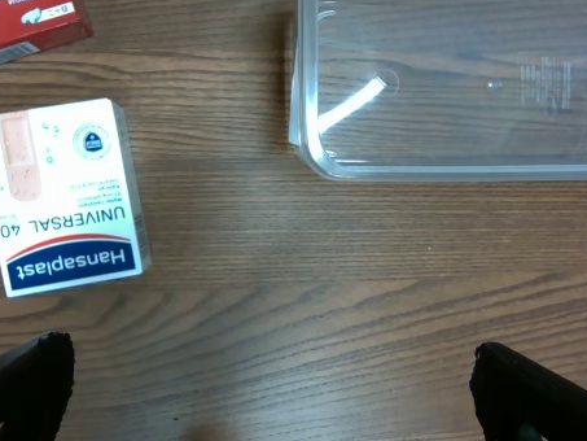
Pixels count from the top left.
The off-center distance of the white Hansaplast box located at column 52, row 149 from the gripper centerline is 12.7 cm to the left.
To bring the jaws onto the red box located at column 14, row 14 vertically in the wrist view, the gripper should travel 6.7 cm up.
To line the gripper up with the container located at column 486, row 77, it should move 15.7 cm to the right and 2.4 cm up.
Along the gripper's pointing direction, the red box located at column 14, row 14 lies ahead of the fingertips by 19.7 cm.
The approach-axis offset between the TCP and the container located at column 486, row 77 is 24.6 cm.
